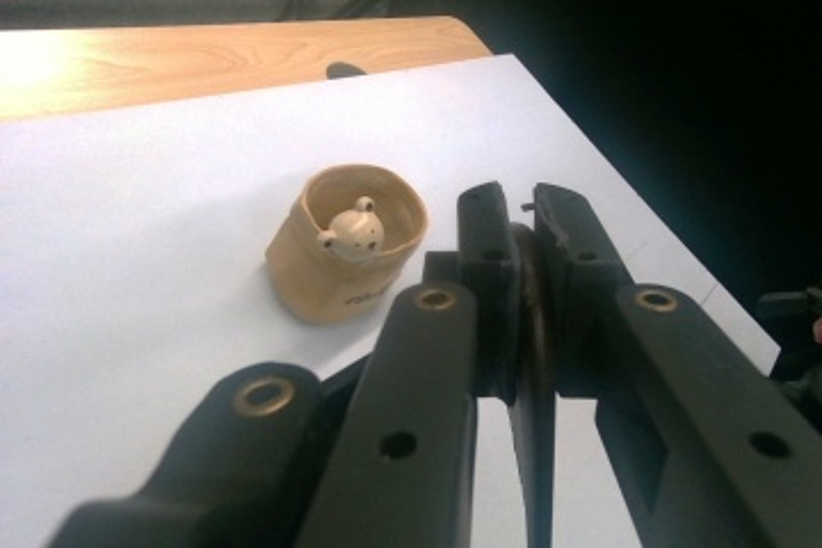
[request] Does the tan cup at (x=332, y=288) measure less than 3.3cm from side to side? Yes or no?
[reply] No.
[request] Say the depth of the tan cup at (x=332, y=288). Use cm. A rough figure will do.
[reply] 29
